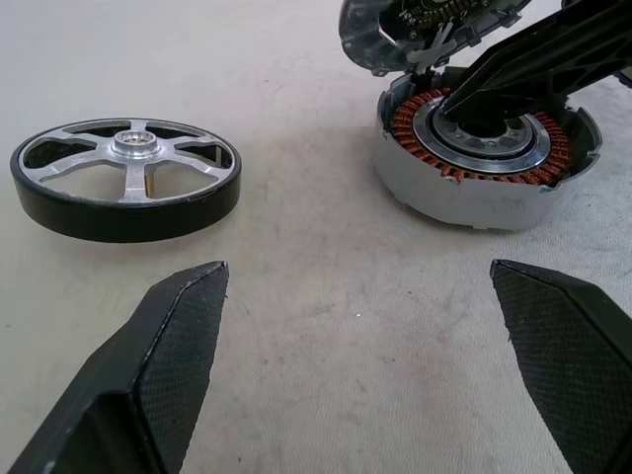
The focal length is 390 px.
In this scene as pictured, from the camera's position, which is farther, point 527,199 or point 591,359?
point 527,199

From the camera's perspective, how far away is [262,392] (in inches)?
4.29

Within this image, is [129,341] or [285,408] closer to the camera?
[129,341]

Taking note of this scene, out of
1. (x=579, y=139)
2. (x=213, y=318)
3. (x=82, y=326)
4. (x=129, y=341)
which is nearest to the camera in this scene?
(x=129, y=341)

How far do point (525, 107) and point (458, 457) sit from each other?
5.17 inches

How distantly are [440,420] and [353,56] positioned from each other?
118 mm

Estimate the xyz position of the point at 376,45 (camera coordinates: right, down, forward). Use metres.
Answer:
(0.021, -0.067, 0.133)

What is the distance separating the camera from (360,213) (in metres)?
0.158

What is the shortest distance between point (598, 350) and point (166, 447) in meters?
0.072

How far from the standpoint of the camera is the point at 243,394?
0.355 ft

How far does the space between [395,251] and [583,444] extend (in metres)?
0.088

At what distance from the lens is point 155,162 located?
131 millimetres

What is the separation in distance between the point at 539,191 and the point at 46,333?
17.0 cm

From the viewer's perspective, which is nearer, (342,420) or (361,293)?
(342,420)

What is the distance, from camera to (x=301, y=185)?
0.554ft

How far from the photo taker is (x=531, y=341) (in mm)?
81

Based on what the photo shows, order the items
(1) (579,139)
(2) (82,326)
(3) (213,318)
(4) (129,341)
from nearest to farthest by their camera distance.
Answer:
(4) (129,341), (3) (213,318), (2) (82,326), (1) (579,139)

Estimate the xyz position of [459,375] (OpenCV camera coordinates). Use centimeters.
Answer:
(4.2, 4.0, 11.3)

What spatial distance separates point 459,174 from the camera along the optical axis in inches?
5.80

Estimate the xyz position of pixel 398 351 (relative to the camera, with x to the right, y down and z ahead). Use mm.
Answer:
(25, 34, 118)

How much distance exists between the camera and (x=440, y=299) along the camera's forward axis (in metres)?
0.132

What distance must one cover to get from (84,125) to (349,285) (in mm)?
118

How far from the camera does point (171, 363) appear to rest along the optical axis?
65 millimetres
